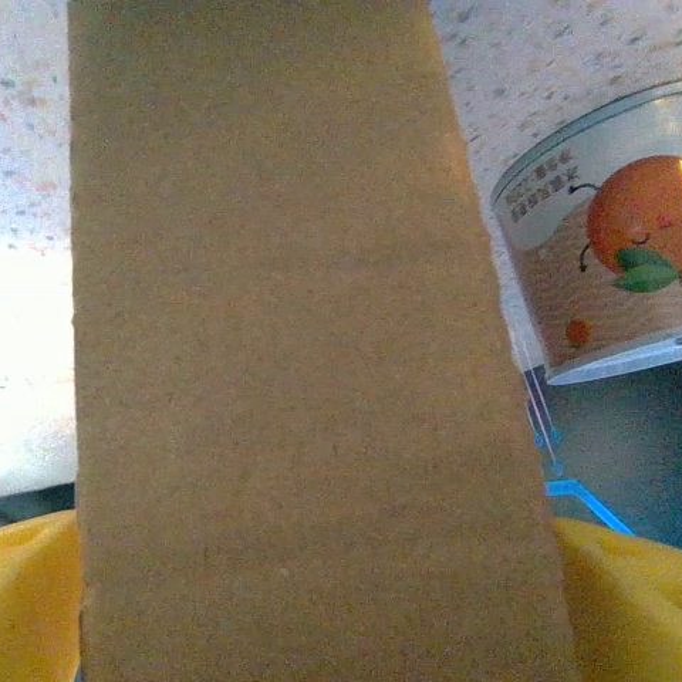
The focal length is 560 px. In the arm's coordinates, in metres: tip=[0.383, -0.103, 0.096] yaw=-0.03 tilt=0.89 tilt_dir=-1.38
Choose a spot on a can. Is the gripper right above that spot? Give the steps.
Can: pixel (630, 213)
Going straight down, the gripper lands at: (208, 114)
Error right in the image ≈ 0.096 m
Error up in the image ≈ -0.029 m
Image right, in the arm's axes = (cos(yaw), sin(yaw)) = (cos(-0.03), sin(-0.03)) = (1.000, -0.030)
Image up, in the arm's axes = (-sin(yaw), cos(yaw)) = (0.030, 1.000)
Move = error right × image right + error up × image up = 0.096 × (1.000, -0.030) + (-0.029) × (0.030, 1.000) = (0.095, -0.032) m
New position = tip + move = (0.383, -0.103) + (0.095, -0.032) = (0.478, -0.135) m
Distance to move = √(0.095² + (-0.032)²) = 0.100 m
Lined up (within 0.02 m)? 0.100 ≥ 0.02, so no
